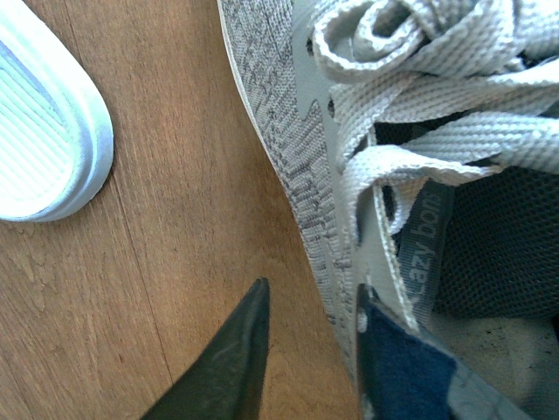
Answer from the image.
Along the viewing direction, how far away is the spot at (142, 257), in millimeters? Maybe 179 millimeters.
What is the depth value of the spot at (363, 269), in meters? Roughly 0.074 meters from the viewpoint.
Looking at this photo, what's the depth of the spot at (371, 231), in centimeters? The camera is 6.8 centimeters from the spot at (371, 231).
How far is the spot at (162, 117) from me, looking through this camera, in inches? Its depth is about 6.1 inches.
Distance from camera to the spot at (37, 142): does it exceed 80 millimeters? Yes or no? Yes
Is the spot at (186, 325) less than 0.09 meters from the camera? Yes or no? No
